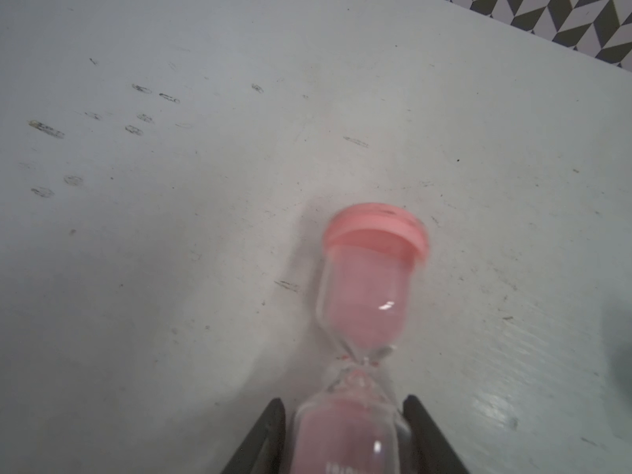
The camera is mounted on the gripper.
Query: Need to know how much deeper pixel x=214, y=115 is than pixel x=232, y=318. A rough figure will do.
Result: 60 millimetres
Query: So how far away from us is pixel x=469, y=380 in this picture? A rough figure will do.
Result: 107 millimetres
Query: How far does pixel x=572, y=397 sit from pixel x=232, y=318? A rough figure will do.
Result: 149 millimetres
